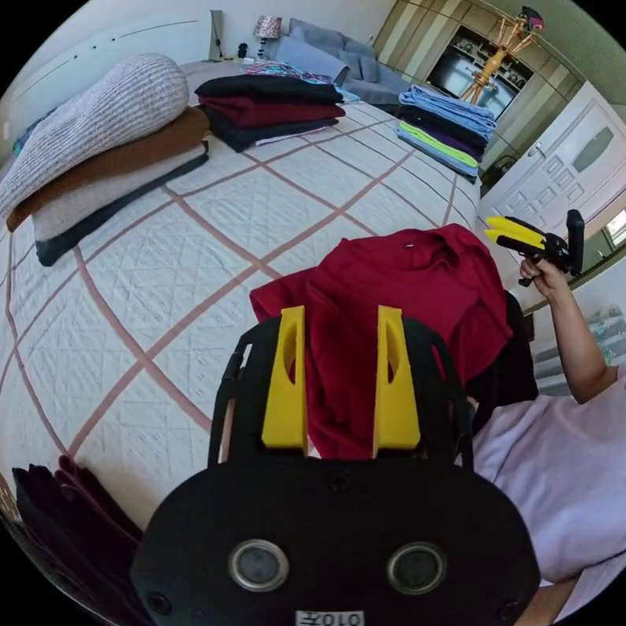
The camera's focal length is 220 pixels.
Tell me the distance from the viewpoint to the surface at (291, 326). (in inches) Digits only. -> 4.2
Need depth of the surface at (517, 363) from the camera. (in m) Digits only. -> 0.407
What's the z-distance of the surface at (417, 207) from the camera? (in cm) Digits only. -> 48.3
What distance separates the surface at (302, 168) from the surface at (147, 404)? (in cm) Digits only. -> 50.6
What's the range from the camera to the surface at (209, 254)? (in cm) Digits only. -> 29.4
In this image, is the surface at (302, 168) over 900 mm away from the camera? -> nope
